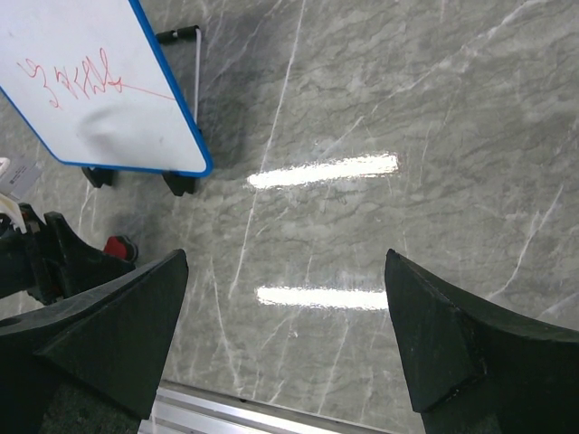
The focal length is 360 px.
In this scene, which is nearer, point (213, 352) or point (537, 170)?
point (537, 170)

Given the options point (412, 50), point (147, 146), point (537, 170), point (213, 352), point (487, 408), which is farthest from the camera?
point (213, 352)

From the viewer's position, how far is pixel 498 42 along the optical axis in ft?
0.81

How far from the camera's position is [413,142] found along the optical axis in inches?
10.97

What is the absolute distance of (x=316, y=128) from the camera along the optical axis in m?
0.32

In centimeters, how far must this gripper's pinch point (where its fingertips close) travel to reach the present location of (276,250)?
19.6

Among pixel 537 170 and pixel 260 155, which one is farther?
pixel 260 155

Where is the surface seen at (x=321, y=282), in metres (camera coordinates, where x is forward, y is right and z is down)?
(0.321, 0.022, 0.061)

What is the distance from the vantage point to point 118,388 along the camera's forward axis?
9.4cm

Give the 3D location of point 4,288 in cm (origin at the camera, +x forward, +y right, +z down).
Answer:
(32.7, -27.2, 6.8)

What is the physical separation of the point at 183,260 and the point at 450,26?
256 millimetres

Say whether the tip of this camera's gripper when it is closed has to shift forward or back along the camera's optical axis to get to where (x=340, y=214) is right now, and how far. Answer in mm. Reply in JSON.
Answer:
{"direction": "forward", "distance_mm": 161}

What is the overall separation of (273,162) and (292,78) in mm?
80

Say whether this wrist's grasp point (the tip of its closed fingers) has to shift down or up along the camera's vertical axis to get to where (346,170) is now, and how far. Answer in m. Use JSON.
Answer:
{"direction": "up", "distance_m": 0.057}

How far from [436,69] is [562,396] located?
266mm

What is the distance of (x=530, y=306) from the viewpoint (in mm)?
244

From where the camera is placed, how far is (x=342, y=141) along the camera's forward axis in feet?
1.01

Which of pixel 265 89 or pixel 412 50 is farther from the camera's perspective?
pixel 265 89

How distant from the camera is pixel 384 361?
296mm

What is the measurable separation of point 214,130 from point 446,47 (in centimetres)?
23.2

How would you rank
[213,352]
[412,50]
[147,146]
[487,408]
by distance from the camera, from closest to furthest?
1. [487,408]
2. [412,50]
3. [147,146]
4. [213,352]

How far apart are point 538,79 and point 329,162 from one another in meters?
0.16

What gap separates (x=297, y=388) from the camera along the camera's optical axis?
0.34 metres

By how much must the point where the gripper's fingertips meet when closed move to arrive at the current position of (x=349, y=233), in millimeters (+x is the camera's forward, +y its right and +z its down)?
(157, 51, -3)

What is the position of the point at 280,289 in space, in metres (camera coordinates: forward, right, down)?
(0.342, -0.015, 0.072)

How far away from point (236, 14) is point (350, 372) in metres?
0.36

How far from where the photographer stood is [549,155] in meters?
0.24
